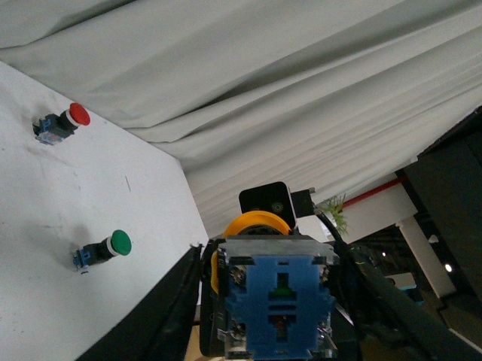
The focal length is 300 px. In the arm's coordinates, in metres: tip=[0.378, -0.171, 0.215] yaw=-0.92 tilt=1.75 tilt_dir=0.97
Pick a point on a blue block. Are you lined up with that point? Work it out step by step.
Blue block: at (279, 301)
Where the gripper would land, going straight down: (268, 247)
Error right in the picture: about 0.010 m
Error up in the picture: about -0.014 m
Picture right, in the arm's axes = (cos(yaw), sin(yaw)) = (cos(-0.92), sin(-0.92)) = (0.606, -0.796)
Picture up, in the arm's axes = (-sin(yaw), cos(yaw)) = (0.796, 0.606)
Move = error right * picture right + error up * picture up = 0.010 * (0.606, -0.796) + (-0.014) * (0.796, 0.606) = (-0.005, -0.016) m
New position = tip + move = (0.378, -0.171) + (-0.005, -0.016) = (0.373, -0.187) m
Length of the move = sqrt((-0.005)^2 + (-0.016)^2) = 0.017 m
Lined up (within 0.02 m)? 0.017 < 0.02, so yes
